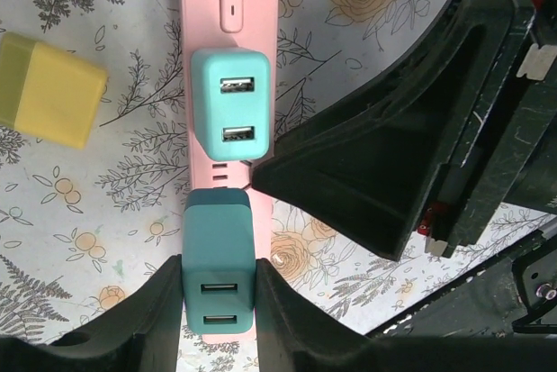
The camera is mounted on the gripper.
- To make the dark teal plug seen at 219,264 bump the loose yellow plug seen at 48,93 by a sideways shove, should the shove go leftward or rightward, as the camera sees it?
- Leftward
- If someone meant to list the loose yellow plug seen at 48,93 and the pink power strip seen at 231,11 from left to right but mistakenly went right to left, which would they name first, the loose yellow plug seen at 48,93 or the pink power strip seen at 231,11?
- The pink power strip
